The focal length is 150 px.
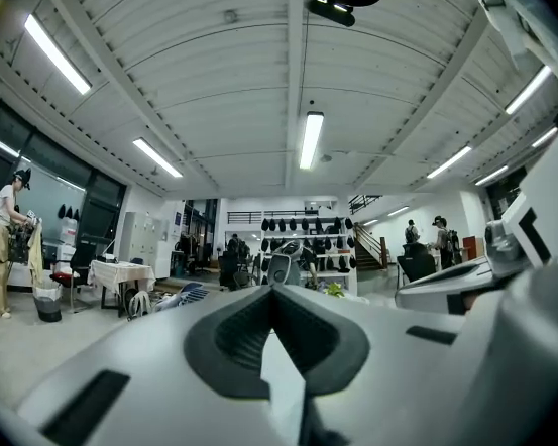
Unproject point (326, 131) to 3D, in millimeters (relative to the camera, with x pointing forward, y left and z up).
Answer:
(2144, -774, 1441)

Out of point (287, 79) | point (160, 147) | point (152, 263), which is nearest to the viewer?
point (287, 79)

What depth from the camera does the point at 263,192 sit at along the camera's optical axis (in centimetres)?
401.3

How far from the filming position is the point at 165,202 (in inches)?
155.16

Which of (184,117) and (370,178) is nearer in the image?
(184,117)

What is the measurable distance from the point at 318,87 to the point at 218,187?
11.190ft

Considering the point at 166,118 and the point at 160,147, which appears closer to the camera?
the point at 166,118

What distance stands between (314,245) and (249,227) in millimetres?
2530

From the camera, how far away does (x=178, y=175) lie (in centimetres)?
250.1

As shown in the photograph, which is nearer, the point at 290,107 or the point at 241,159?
the point at 290,107

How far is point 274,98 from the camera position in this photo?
61.42 inches

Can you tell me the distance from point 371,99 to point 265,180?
2.765m

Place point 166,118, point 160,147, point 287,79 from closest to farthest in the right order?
point 287,79, point 166,118, point 160,147

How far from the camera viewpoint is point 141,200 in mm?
3080

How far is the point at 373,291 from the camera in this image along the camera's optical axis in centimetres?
352.2

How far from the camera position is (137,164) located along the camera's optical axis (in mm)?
2527

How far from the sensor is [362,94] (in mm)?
1428

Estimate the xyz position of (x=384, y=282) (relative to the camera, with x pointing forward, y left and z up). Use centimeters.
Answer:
(352.4, -280.5, -158.8)

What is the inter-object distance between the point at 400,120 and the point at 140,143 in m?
3.935

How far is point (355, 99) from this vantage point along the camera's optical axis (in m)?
1.520

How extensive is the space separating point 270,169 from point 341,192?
2020 millimetres

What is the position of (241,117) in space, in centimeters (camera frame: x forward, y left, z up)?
(182.3, 51.2, 148.5)

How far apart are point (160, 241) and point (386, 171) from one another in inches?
238.29
